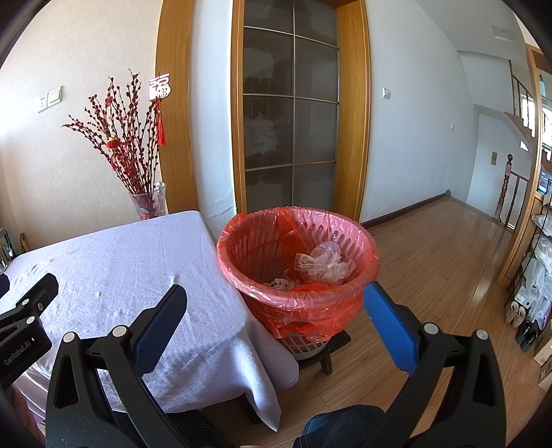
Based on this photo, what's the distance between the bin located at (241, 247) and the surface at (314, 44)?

It's about 1626 millimetres.

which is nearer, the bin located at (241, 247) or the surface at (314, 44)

Going with the bin located at (241, 247).

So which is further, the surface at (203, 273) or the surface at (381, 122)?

That's the surface at (381, 122).

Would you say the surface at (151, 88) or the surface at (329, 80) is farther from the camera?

The surface at (329, 80) is the more distant one.

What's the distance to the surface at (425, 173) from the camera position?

Maybe 2075 millimetres.

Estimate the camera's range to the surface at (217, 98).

Approximately 852 millimetres.

